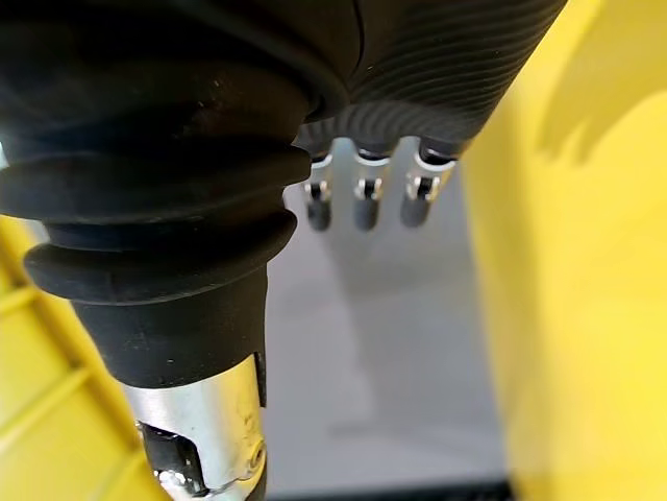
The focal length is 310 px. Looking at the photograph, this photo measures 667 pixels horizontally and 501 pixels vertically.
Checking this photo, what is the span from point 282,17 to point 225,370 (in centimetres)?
7.1

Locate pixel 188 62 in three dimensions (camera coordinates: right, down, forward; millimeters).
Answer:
(-20, -30, 47)

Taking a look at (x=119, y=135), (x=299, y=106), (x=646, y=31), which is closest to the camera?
(x=119, y=135)

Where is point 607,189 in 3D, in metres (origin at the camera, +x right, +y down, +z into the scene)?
(0.121, -0.032, 0.133)

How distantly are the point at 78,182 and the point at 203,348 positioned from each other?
0.130 feet

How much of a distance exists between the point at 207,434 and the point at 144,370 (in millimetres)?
24

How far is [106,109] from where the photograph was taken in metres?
0.045

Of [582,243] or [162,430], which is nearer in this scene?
[162,430]

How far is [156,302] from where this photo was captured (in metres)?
0.061

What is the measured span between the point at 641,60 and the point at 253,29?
0.152 m

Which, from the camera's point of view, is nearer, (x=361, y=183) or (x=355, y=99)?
(x=355, y=99)

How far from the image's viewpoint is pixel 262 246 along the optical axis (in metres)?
0.067

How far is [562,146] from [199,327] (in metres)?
0.182

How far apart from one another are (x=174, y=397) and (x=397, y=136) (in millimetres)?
99

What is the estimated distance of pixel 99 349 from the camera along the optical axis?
72 mm

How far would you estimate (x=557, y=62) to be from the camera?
5.80 inches

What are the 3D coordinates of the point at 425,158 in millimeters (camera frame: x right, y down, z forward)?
(43, -45, 134)

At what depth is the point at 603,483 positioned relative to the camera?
0.543 feet

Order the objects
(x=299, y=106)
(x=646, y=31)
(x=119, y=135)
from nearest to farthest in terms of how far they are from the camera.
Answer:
(x=119, y=135), (x=299, y=106), (x=646, y=31)

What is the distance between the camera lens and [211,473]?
82 millimetres

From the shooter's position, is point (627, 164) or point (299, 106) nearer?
point (299, 106)

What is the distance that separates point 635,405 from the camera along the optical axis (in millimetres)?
133

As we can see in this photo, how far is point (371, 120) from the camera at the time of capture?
9.3cm
